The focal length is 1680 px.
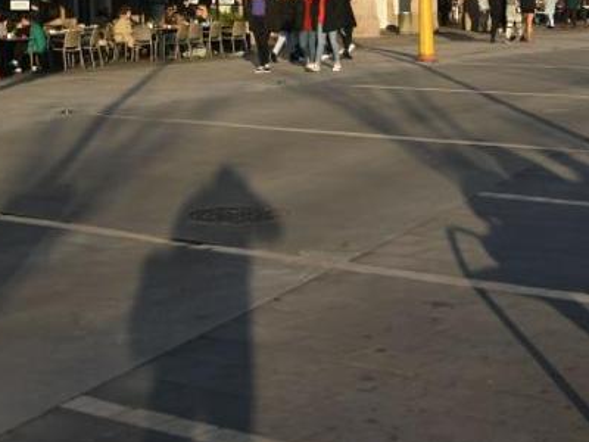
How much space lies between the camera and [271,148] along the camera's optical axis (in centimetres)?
1688

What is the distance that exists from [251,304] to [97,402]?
2.05 metres

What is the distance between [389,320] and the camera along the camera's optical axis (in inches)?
343

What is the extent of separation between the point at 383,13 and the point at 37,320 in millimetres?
43468

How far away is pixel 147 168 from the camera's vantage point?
15.5 meters

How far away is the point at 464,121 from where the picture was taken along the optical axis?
19.2 meters

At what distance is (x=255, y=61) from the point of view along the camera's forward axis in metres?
33.5

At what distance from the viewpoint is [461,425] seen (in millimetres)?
6766

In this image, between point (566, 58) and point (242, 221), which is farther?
point (566, 58)

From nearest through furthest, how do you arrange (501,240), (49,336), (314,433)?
(314,433) → (49,336) → (501,240)

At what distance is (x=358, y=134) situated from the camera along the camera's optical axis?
58.9 feet

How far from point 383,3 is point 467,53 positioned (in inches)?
679

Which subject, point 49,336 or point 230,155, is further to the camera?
point 230,155

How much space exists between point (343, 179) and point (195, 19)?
2421 centimetres

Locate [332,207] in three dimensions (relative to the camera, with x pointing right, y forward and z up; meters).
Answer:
(0.29, 12.80, 0.11)

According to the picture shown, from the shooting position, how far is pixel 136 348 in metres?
8.34

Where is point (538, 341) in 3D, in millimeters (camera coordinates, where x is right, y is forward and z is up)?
(1187, 8135, -586)

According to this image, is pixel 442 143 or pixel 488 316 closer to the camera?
pixel 488 316

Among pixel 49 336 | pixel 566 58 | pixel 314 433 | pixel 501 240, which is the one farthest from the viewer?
pixel 566 58

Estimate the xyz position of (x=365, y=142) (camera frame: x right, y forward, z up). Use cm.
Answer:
(73, 1723, 81)

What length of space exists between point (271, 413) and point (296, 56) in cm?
2752

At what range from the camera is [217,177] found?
48.4 ft

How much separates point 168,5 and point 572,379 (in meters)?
34.6
